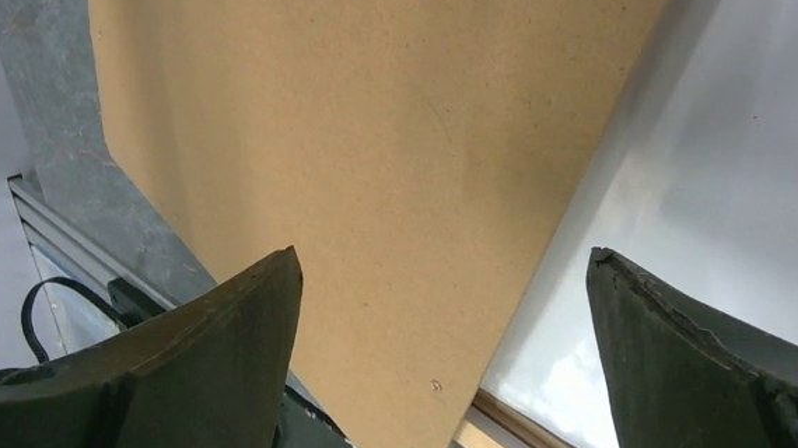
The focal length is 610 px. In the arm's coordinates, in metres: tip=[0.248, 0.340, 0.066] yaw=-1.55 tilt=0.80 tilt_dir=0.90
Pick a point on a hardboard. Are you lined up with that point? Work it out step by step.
Hardboard: pixel (371, 17)
Spot straight below the gripper: (543, 198)
Gap right in the picture ≈ -0.071 m
Gap up in the picture ≈ 0.047 m
Picture right, in the arm's axes = (cos(yaw), sin(yaw)) = (cos(-1.55), sin(-1.55)) = (0.021, -1.000)
Picture up, in the arm's axes = (-sin(yaw), cos(yaw)) = (1.000, 0.021)
Move = gap right × picture right + gap up × picture up = -0.071 × (0.021, -1.000) + 0.047 × (1.000, 0.021) = (0.046, 0.072) m
New position = tip + move = (0.248, 0.340) + (0.046, 0.072) = (0.294, 0.412) m
Distance to move = √(0.046² + 0.072²) = 0.085 m
Lined up (within 0.02 m)? 0.085 ≥ 0.02, so no
